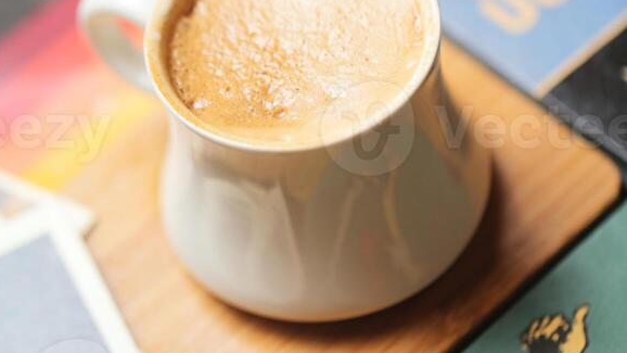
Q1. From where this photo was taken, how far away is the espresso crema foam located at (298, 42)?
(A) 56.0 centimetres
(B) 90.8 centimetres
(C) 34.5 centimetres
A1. (C) 34.5 centimetres

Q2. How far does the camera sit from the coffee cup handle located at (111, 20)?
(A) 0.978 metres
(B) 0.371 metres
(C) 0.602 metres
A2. (B) 0.371 metres

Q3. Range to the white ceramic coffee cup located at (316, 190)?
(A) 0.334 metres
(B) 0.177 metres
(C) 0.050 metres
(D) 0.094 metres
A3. (A) 0.334 metres

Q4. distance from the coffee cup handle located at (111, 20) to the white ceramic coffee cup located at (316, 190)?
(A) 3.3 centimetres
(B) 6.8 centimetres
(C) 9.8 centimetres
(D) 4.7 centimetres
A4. (B) 6.8 centimetres

